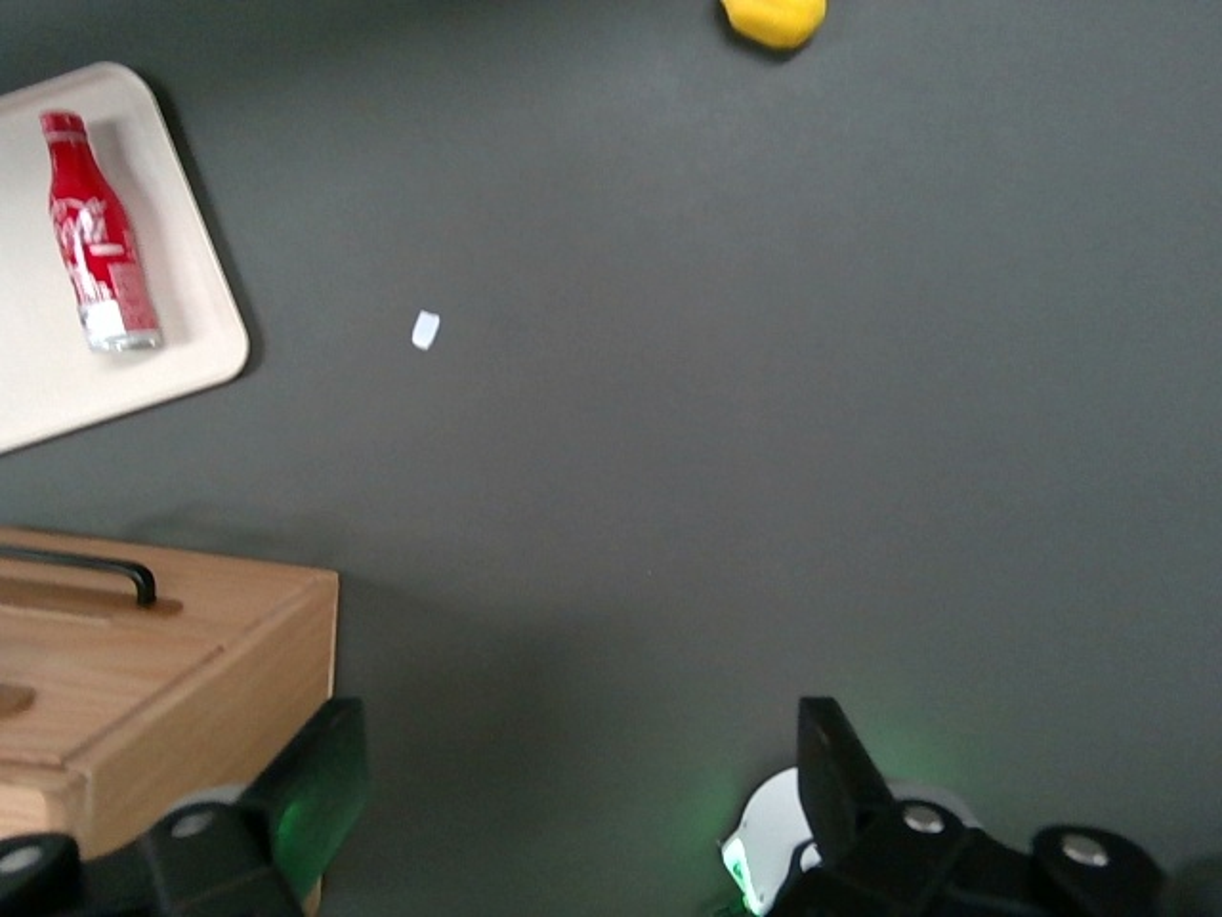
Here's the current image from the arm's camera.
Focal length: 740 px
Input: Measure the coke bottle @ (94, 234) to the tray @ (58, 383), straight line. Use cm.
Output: About 15.4 cm
